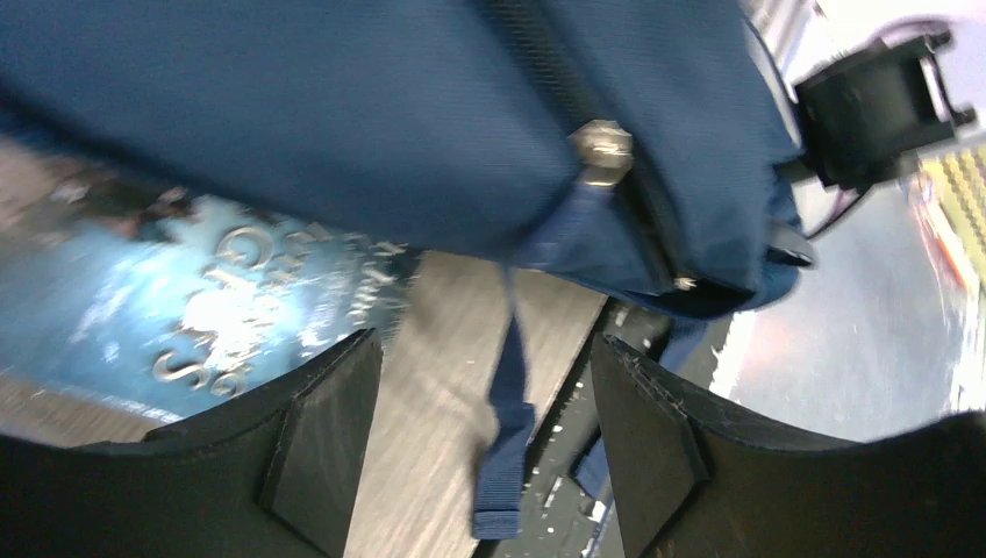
The gripper must shift which way to line up with the bag seen at (549, 136), left or right?
(1) right (2) left
(1) right
The bag seen at (549, 136) — how far ahead of the fingertips along the approach axis?
18 millimetres
